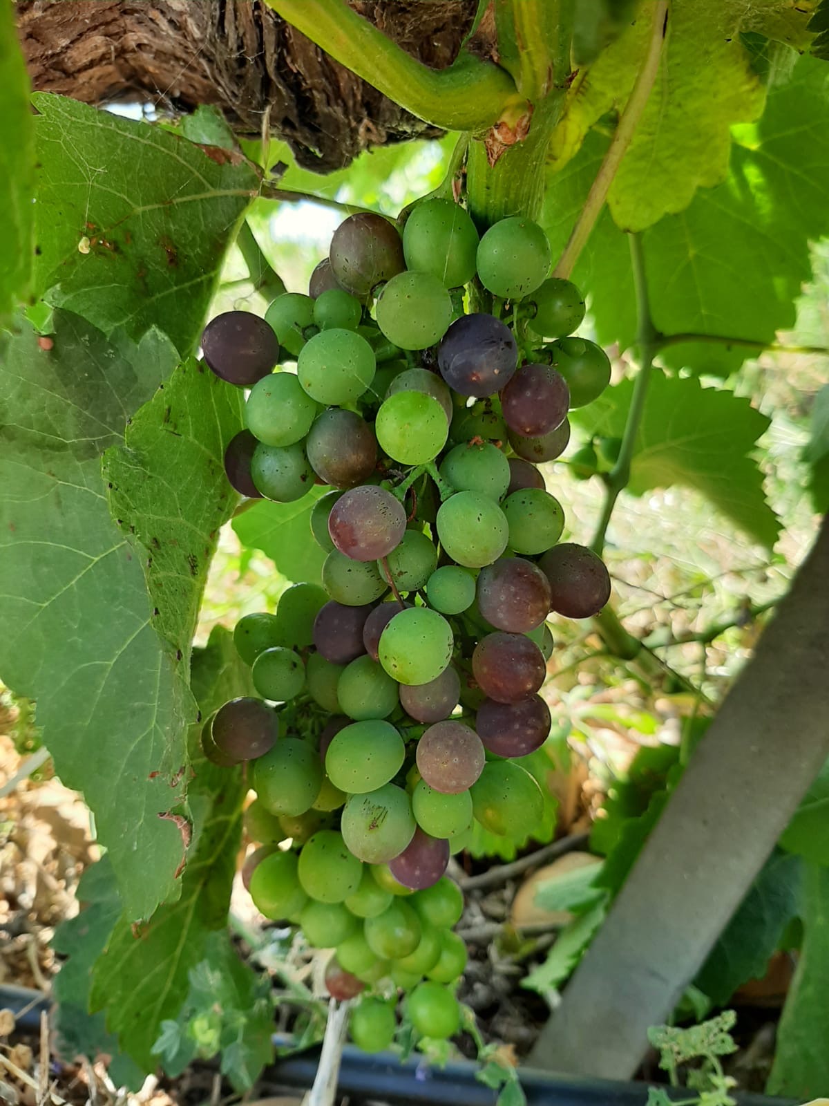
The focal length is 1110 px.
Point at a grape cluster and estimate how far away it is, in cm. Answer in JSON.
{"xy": [401, 584], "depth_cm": 21.5}
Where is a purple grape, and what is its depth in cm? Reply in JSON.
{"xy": [478, 355], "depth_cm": 20.1}
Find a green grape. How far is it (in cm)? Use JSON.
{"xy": [441, 241], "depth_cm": 20.5}
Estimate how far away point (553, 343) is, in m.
0.234
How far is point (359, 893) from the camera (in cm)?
25.3
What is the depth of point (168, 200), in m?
0.252
